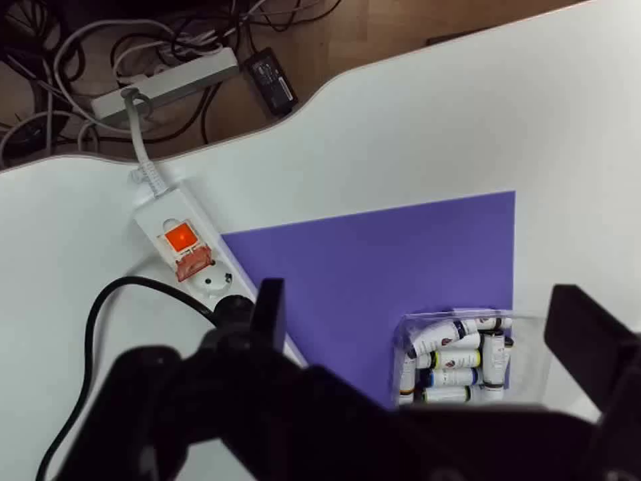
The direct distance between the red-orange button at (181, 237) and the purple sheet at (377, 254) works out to 20 cm.
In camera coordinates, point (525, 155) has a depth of 53 cm.
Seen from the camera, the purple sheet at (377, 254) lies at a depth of 52 cm.
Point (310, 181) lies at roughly 48 cm from the camera.
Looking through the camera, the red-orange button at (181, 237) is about 43 cm away.
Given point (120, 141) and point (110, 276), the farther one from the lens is point (120, 141).
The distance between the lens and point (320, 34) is 114 cm.
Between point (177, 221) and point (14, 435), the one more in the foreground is point (177, 221).
